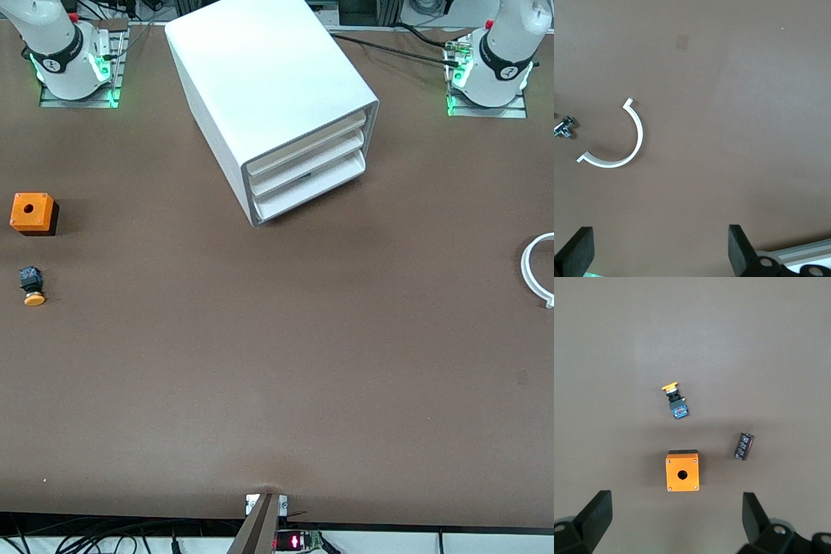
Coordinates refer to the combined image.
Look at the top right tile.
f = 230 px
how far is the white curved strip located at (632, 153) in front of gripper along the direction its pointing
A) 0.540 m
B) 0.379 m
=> B
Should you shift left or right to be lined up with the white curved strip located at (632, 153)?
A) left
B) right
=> A
